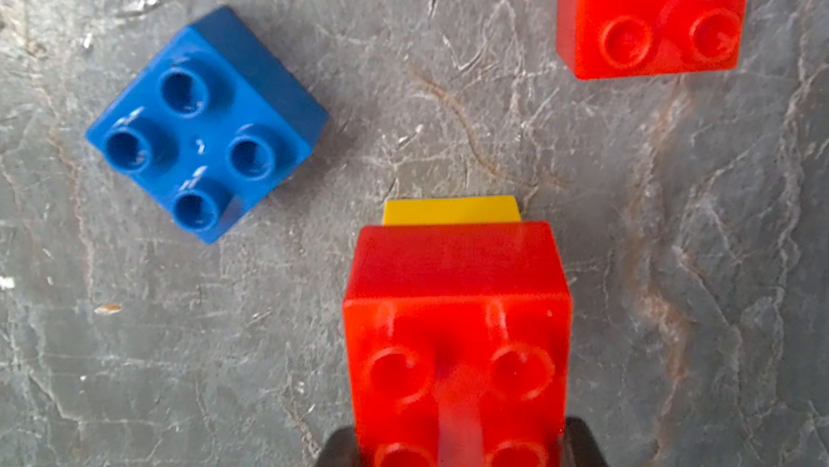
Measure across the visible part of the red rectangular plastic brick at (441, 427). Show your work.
Real size ≈ 3.1 cm
Edge pixels: (357, 430), (562, 425)
Size in the image = sqrt((562 - 357)^2 + (430 - 425)^2) = 205 px
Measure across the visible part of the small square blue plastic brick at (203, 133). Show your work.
Real size ≈ 3.5 cm
Edge pixels: (145, 189), (278, 62)
Size in the image = sqrt((278 - 145)^2 + (189 - 62)^2) = 184 px
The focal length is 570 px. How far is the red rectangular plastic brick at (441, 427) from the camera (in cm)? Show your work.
Distance from the camera = focal length * real size / size in the image = 570 * 3.1 / 205 = 8.6 cm
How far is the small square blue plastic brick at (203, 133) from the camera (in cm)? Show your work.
Distance from the camera = focal length * real size / size in the image = 570 * 3.5 / 184 = 10.8 cm
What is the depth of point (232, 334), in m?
0.152
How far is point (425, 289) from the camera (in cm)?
8.1
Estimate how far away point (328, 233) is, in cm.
14.2
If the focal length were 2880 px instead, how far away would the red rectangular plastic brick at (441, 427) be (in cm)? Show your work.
Distance from the camera = focal length * real size / size in the image = 2880 * 3.1 / 205 = 43.6 cm
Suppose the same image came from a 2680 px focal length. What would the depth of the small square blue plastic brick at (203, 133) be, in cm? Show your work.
Distance from the camera = focal length * real size / size in the image = 2680 * 3.5 / 184 = 51.0 cm
